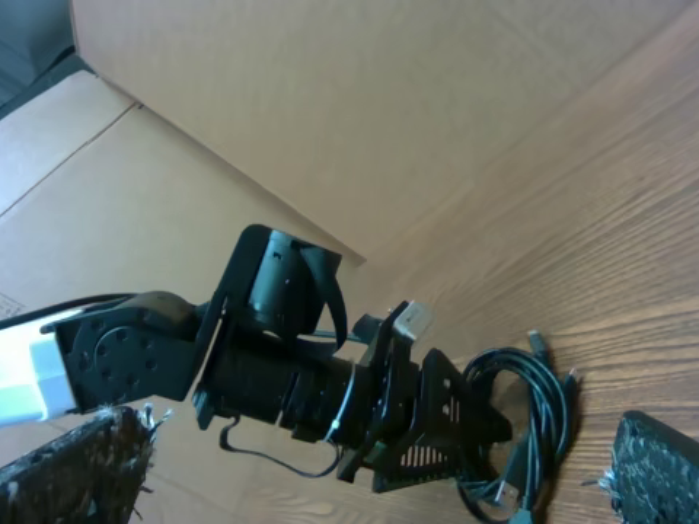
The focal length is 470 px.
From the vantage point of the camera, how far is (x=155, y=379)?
300mm

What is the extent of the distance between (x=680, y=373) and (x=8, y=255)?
3.543 ft

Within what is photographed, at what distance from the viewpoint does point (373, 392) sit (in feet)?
1.03

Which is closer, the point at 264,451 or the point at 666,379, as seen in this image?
the point at 666,379

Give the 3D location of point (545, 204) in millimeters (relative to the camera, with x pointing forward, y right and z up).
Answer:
(503, 215, 63)

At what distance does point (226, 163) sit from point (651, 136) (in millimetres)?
979

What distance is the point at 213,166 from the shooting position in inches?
46.00

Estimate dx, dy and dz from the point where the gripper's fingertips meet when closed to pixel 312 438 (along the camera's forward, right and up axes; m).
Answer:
(0.220, -0.031, -0.082)

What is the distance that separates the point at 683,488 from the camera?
0.232 feet

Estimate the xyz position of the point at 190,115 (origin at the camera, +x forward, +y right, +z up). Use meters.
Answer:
(1.017, -0.332, 0.308)

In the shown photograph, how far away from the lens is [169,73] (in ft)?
3.09

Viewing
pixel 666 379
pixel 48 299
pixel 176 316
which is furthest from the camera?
pixel 48 299

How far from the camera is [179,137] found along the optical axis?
1.16 metres

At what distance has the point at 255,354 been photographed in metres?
0.31

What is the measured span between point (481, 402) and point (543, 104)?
464 millimetres

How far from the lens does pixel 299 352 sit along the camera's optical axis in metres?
0.32

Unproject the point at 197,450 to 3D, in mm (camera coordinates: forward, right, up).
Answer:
(944, -294, -367)

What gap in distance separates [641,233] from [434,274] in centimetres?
35.9

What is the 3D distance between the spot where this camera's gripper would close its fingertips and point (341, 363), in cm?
23.5

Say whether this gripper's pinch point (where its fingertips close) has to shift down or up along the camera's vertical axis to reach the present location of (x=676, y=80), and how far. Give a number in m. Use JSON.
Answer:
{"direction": "up", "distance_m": 0.201}

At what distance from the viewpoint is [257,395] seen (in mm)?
310

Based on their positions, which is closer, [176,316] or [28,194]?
[176,316]

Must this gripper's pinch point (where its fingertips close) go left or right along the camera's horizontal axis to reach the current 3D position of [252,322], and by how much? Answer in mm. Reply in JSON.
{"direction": "left", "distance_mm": 69}

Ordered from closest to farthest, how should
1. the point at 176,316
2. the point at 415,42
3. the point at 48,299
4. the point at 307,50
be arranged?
1. the point at 176,316
2. the point at 415,42
3. the point at 307,50
4. the point at 48,299

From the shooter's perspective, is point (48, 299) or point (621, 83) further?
point (48, 299)

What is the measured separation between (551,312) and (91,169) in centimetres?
101.5

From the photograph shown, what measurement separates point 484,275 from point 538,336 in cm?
16.5
